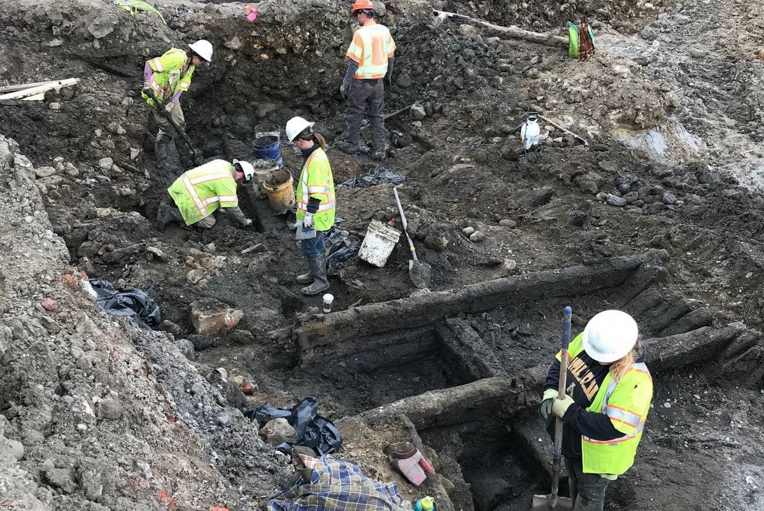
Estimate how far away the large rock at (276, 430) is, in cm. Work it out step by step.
Endpoints: (259, 432), (296, 432)
Real size ~ 24.4 cm
Size in the image = 296 - 259 = 37 px
Focal length ~ 640 px
Depth = focal length * real size / size in the image = 640 * 24.4 / 37 = 422.1 cm
